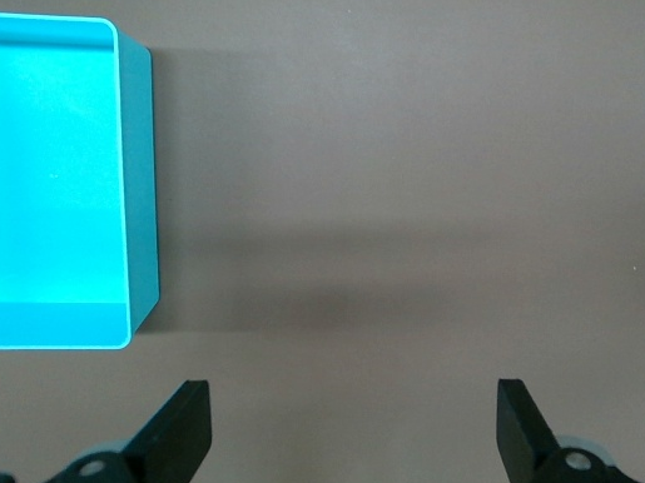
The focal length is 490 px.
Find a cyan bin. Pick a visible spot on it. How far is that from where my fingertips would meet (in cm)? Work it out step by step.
Where the fingertips would meet: at (355, 387), depth ≈ 16.4 cm
Cyan bin: at (69, 204), depth ≈ 54.7 cm
Ahead = object depth - fingertip depth = 54.7 - 16.4 = 38.3 cm
Right of the fingertips ≈ -34.9 cm
Down from the fingertips ≈ -6.2 cm
Total distance = sqrt(ahead^2 + right^2 + down^2) = sqrt(38.3^2 + (-34.9)^2 + (-6.2)^2) = 52.2 cm
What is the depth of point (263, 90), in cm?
54.5
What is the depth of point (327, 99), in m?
0.552
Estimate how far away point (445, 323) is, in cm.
61.4
